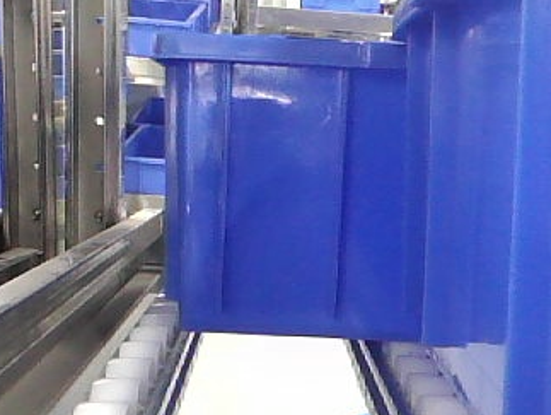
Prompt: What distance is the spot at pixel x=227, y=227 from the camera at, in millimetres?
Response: ~531mm

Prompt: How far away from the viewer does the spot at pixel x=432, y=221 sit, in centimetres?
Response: ~43.5cm

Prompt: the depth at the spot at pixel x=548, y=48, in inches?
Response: ~9.5in

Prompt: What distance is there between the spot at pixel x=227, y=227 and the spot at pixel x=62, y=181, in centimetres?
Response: ~39.2cm

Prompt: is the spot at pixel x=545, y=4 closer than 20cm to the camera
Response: no

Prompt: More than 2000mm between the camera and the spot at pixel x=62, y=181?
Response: no

